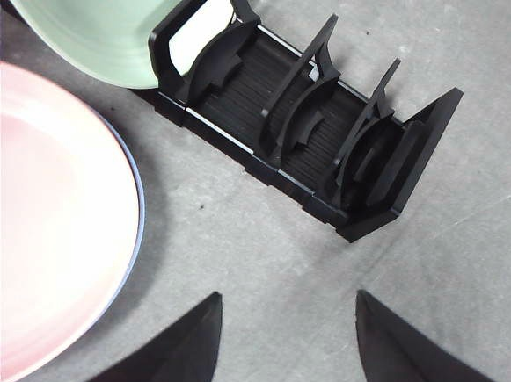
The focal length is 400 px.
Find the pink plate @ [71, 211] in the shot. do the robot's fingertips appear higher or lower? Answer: lower
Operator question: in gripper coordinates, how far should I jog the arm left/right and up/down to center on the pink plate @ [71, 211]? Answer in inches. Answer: 6 inches to the left, then 1 inch down
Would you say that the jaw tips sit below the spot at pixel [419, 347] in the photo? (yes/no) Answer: no
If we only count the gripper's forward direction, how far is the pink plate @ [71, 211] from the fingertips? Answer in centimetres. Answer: approximately 15 centimetres
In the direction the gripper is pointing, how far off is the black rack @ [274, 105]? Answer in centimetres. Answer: approximately 16 centimetres
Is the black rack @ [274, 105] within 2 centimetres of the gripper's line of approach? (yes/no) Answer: no
